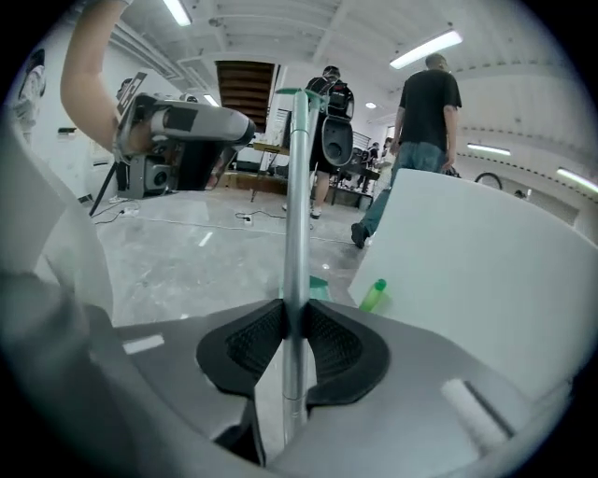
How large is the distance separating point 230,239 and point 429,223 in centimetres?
100.7

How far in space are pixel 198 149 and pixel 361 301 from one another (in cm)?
69.5

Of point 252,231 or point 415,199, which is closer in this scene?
point 415,199

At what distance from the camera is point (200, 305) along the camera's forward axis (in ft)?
1.424

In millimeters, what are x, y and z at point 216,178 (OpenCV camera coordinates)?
(-106, -74, 160)

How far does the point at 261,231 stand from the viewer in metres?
1.079

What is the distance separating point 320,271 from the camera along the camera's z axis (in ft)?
2.594

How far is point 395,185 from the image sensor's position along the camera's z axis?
0.435 meters

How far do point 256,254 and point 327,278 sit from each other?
0.429 m

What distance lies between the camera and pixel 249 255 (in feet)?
2.567

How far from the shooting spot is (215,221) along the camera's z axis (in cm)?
107.3

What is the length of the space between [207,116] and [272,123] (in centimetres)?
319.1

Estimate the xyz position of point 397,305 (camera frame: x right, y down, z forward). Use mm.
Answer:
(323, 228, 374)

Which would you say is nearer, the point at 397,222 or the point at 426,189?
the point at 426,189

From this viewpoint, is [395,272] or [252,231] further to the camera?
[252,231]

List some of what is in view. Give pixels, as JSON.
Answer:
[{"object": "pole", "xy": [296, 215]}]

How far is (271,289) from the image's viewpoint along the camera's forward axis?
1.956 feet

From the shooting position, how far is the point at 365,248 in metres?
1.163
